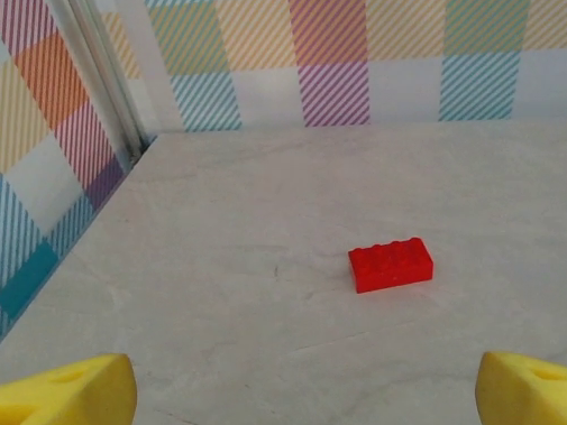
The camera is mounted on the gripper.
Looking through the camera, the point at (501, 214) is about 0.40 metres away.
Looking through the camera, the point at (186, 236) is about 0.45 metres away.
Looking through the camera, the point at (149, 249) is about 0.44 metres away.
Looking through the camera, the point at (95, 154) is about 0.60 metres away.
